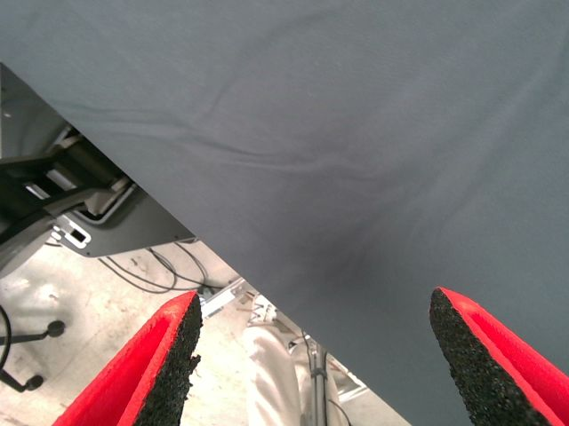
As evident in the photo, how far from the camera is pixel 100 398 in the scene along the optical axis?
64 millimetres

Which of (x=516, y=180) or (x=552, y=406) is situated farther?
(x=516, y=180)

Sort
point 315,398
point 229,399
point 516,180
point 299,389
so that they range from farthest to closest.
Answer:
1. point 229,399
2. point 299,389
3. point 315,398
4. point 516,180

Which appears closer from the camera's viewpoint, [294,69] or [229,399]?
[294,69]

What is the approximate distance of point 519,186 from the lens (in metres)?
0.25

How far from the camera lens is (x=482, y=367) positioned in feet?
0.24

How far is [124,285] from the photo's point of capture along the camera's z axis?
1.44 m

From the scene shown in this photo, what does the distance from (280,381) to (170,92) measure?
3.546 ft

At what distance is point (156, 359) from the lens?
70 mm

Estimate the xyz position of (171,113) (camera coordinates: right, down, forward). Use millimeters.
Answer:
(-81, -74, 240)

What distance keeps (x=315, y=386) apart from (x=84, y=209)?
856 mm

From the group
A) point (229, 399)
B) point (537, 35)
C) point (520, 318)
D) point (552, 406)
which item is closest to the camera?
point (552, 406)

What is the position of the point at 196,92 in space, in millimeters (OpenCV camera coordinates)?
(-61, -86, 233)

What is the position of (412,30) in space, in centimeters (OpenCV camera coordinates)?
(7.9, -11.8, 21.1)

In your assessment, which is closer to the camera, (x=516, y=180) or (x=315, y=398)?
(x=516, y=180)

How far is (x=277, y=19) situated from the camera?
21.2cm

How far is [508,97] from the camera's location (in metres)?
0.23

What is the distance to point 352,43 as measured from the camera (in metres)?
0.22

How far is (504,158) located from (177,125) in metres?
0.23

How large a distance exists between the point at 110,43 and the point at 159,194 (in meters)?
0.11

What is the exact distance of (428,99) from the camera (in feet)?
0.75

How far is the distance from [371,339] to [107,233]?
847mm

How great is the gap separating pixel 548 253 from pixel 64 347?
6.305ft
